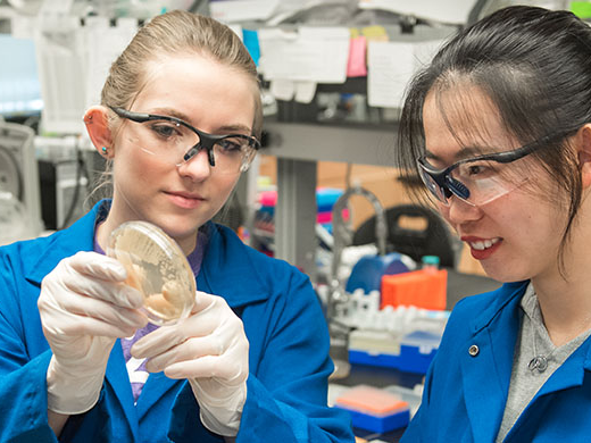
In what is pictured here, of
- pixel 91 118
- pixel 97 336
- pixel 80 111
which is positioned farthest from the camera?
pixel 80 111

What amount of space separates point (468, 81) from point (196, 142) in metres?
0.31

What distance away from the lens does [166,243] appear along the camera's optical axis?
3.34 ft

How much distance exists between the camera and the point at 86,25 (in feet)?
8.88

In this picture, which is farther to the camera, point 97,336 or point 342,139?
point 342,139

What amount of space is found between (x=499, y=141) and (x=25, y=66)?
632cm

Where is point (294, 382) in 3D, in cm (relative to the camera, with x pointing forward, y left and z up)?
(127, 0, -20)

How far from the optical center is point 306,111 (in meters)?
2.41

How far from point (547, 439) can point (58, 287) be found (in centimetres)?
55

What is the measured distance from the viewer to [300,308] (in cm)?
135

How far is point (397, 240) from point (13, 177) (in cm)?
157

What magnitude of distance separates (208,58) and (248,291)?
0.30 m

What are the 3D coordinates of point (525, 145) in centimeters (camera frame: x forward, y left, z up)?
(107, -23, 8)

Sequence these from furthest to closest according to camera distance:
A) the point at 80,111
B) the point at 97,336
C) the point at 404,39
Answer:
the point at 80,111
the point at 404,39
the point at 97,336

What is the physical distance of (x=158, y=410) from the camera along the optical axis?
1245 millimetres

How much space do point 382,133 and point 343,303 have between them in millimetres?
506

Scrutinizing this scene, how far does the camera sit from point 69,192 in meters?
3.04

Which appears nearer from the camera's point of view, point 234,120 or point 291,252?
point 234,120

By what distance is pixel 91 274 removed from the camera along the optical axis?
1020mm

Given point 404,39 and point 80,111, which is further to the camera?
point 80,111

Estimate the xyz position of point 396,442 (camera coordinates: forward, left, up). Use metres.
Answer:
(1.94, -0.19, -0.41)

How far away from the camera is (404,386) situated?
87.9 inches

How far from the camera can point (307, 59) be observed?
7.35 ft
